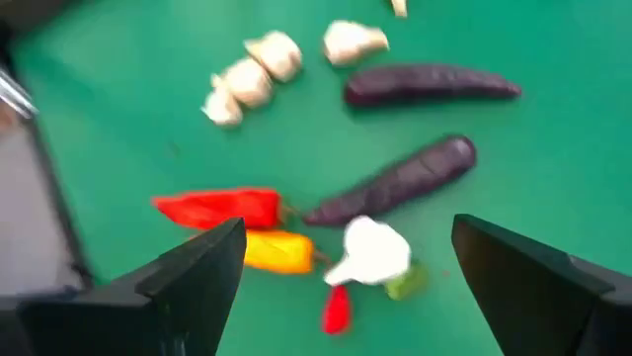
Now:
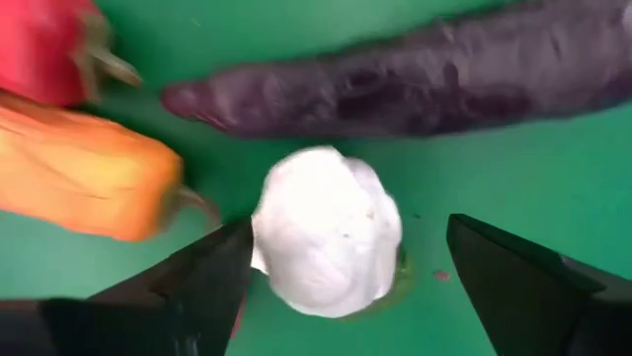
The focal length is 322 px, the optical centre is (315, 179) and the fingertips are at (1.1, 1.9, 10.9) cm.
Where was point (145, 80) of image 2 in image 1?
[297, 212]
